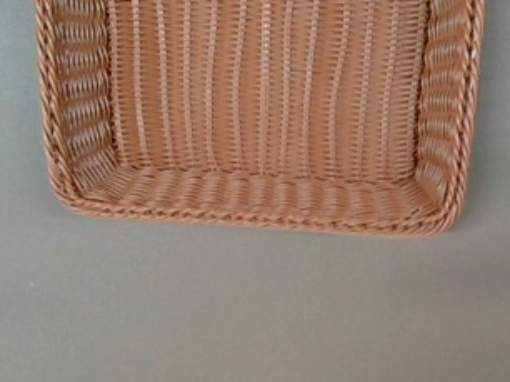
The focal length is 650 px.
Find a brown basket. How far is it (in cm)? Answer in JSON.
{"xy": [257, 64], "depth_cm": 55.8}
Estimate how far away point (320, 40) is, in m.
0.551
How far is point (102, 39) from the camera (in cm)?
55.3
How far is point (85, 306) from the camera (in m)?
0.626
